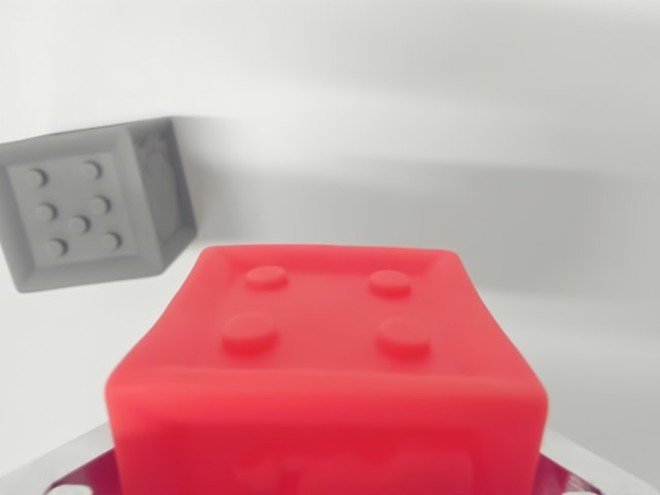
Query: Judging by depth only, is the spot at (600, 71) nearer to the viewer than the spot at (187, 481)? Answer yes or no.
Result: No
Query: How far away from the viewer does the spot at (253, 408) sit? Measure in centimeters.
Result: 6.8
Query: For my depth test, please say which of the spot at (108, 269) and the spot at (58, 323) is the farther object.
Result: spot at (58, 323)
Query: What's the z-distance of the spot at (591, 217) from the camera? Measure in centimeters.
Result: 23.7
Query: Depth estimate for the spot at (319, 215), please. Measure in centimeters.
Result: 23.7
